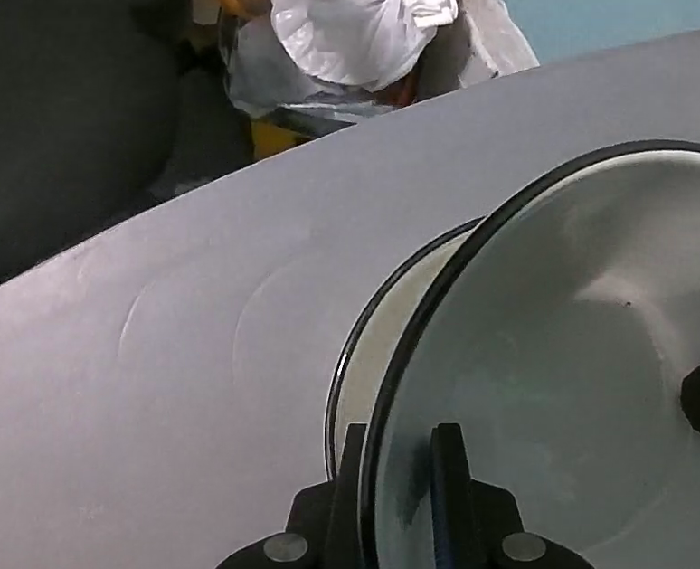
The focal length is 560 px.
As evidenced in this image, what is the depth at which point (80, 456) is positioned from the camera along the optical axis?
17.3cm

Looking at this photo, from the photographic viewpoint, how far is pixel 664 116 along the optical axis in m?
0.195

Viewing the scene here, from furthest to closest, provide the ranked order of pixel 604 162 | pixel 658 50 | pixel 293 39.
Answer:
pixel 293 39 > pixel 658 50 > pixel 604 162

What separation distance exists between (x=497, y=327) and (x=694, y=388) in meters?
0.054

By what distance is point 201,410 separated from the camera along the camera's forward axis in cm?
17.7

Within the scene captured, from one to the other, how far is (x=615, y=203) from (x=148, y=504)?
171 millimetres

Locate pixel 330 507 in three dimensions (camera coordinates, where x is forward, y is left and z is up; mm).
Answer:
(89, 4, -38)

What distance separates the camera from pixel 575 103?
19.2 centimetres

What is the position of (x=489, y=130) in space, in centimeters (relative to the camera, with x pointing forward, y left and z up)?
(18.9, -4.9, 5.6)

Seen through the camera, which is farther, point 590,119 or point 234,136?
point 234,136

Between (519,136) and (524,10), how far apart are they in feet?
1.175

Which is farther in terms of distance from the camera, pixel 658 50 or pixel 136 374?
pixel 658 50

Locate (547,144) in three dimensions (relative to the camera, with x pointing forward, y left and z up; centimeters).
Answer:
(19.1, -7.2, 5.2)

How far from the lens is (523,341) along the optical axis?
12.8 cm

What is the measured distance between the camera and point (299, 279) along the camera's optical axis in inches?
7.17

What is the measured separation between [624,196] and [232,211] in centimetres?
12.6

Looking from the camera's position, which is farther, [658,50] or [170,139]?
[170,139]

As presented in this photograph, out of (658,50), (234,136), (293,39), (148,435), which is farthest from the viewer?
(234,136)

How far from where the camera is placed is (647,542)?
117 millimetres

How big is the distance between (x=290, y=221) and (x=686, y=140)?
165mm

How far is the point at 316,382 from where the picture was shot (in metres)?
0.181

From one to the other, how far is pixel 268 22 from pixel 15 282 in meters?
0.510

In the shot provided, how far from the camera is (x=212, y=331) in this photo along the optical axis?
17.9 cm
